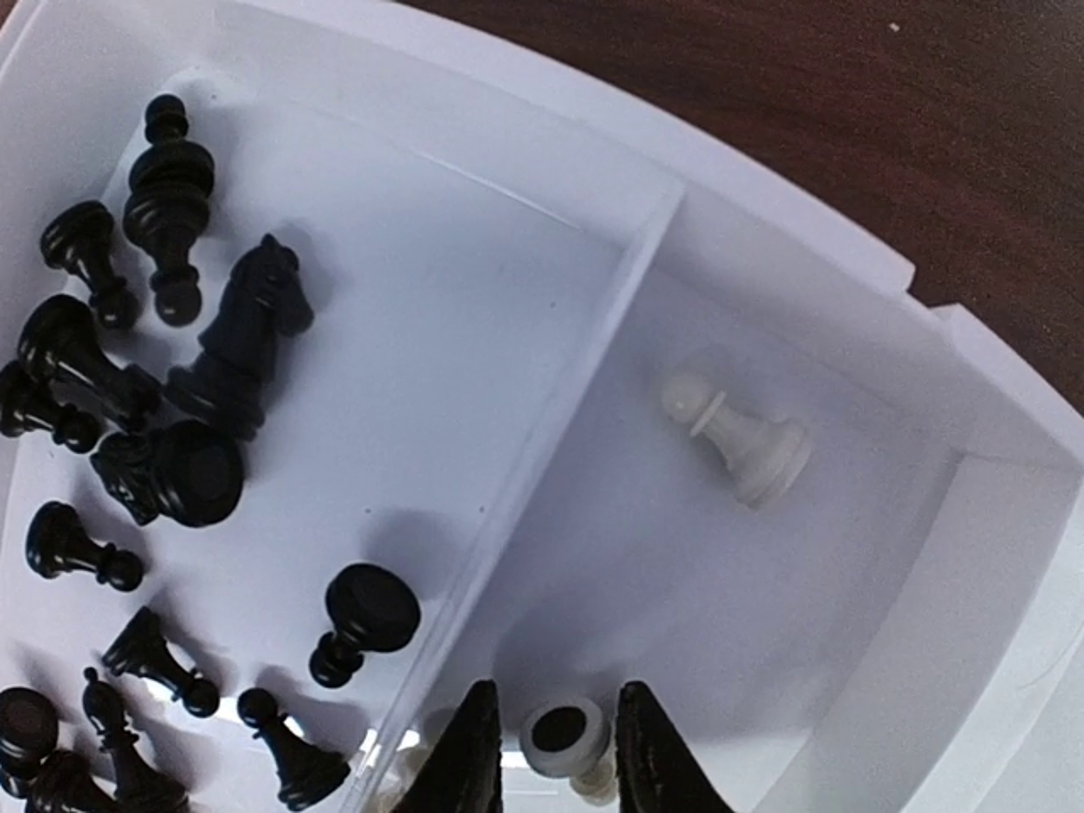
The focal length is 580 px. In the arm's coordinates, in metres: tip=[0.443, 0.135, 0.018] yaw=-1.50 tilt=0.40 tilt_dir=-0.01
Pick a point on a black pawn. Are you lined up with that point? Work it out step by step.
Black pawn: at (375, 610)
Going straight down, the gripper lands at: (559, 709)
Offset right in the picture ≈ -0.028 m
Offset up in the picture ≈ 0.023 m
Picture right, in the arm's axes = (cos(yaw), sin(yaw)) = (cos(-1.50), sin(-1.50)) = (0.071, -0.997)
Picture up, in the arm's axes = (-sin(yaw), cos(yaw)) = (0.997, 0.071)
Move = offset right × picture right + offset up × picture up = -0.028 × (0.071, -0.997) + 0.023 × (0.997, 0.071) = (0.021, 0.030) m
Goal = tip + move = (0.443, 0.135) + (0.021, 0.030) = (0.464, 0.165) m
Distance to move = √(0.021² + 0.030²) = 0.037 m
Lined up (within 0.02 m)? 0.037 ≥ 0.02, so no
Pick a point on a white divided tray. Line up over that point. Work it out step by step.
White divided tray: at (520, 244)
Going straight down, the gripper lands at: (559, 709)
Offset right in the picture ≈ -0.005 m
Offset up in the picture ≈ 0.081 m
Picture right, in the arm's axes = (cos(yaw), sin(yaw)) = (cos(-1.50), sin(-1.50)) = (0.071, -0.997)
Picture up, in the arm's axes = (-sin(yaw), cos(yaw)) = (0.997, 0.071)
Move = offset right × picture right + offset up × picture up = -0.005 × (0.071, -0.997) + 0.081 × (0.997, 0.071) = (0.080, 0.011) m
Goal = tip + move = (0.443, 0.135) + (0.080, 0.011) = (0.523, 0.146) m
Distance to move = √(0.080² + 0.011²) = 0.081 m
Lined up before moving (within 0.02 m)? 0.081 ≥ 0.02, so no
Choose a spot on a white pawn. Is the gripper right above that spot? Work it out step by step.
White pawn: at (766, 453)
Going straight down, the gripper lands at: (559, 709)
Offset right in the picture ≈ 0.032 m
Offset up in the picture ≈ 0.047 m
Picture right, in the arm's axes = (cos(yaw), sin(yaw)) = (cos(-1.50), sin(-1.50)) = (0.071, -0.997)
Picture up, in the arm's axes = (-sin(yaw), cos(yaw)) = (0.997, 0.071)
Move = offset right × picture right + offset up × picture up = 0.032 × (0.071, -0.997) + 0.047 × (0.997, 0.071) = (0.049, -0.029) m
Goal = tip + move = (0.443, 0.135) + (0.049, -0.029) = (0.492, 0.106) m
Distance to move = √(0.049² + (-0.029)²) = 0.057 m
Lined up (within 0.02 m)? 0.057 ≥ 0.02, so no
